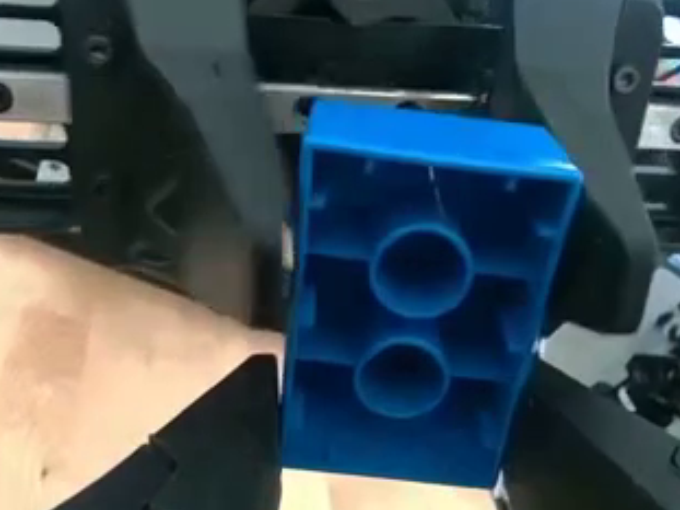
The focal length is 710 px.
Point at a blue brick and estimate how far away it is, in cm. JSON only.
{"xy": [436, 191], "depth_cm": 8.6}
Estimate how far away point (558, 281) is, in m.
0.10
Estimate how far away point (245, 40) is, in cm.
11.8
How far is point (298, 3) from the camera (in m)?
0.15
